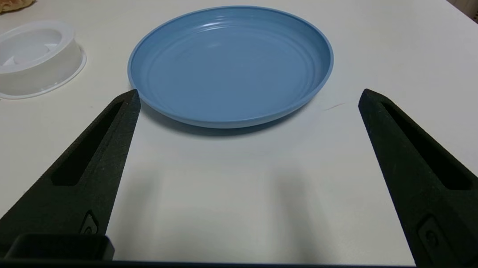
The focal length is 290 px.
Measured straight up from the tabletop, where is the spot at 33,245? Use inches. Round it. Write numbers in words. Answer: five inches
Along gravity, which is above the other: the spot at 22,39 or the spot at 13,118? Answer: the spot at 22,39
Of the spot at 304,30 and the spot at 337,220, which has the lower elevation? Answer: the spot at 337,220
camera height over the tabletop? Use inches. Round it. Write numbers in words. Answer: seven inches
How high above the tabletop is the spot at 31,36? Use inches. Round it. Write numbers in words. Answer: one inch
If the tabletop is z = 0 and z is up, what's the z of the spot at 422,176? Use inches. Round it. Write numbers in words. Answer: five inches
